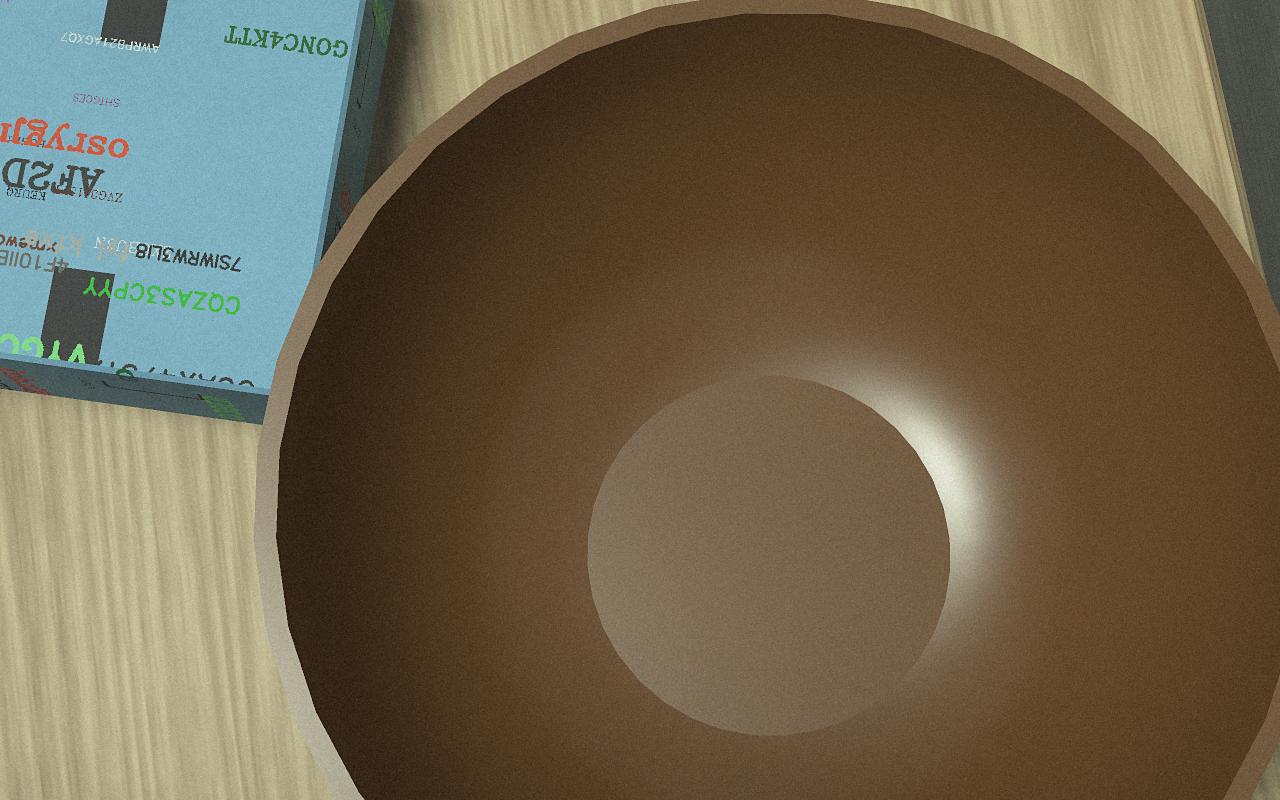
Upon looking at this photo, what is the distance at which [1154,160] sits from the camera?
1.055 ft

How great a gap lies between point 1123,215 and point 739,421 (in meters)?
0.070

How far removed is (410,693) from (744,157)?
9.5cm

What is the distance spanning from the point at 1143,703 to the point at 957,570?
39 millimetres

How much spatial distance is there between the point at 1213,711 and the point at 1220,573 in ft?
0.069

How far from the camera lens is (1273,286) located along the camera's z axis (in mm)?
860

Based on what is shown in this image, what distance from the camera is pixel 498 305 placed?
1.161 feet

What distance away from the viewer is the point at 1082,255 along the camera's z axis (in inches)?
13.58

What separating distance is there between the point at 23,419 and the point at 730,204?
11.8cm

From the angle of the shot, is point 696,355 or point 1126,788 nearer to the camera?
point 1126,788

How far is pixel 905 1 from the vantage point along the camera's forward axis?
387 mm

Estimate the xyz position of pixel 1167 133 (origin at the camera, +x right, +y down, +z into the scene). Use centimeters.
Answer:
(8.6, -4.4, 38.2)

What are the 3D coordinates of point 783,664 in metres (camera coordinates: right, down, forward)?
(0.022, 0.041, 0.360)

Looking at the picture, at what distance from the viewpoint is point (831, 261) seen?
1.198 ft

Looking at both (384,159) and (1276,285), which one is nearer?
(384,159)

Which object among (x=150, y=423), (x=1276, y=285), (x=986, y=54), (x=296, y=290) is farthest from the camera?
(x=1276, y=285)

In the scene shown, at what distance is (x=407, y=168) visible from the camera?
1.055 ft

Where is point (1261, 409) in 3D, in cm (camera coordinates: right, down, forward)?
(8.6, 0.1, 32.2)

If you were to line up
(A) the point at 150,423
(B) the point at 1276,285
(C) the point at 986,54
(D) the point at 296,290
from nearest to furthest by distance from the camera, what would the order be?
(C) the point at 986,54
(D) the point at 296,290
(A) the point at 150,423
(B) the point at 1276,285

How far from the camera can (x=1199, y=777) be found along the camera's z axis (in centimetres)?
31.5

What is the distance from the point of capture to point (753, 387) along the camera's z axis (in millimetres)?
369
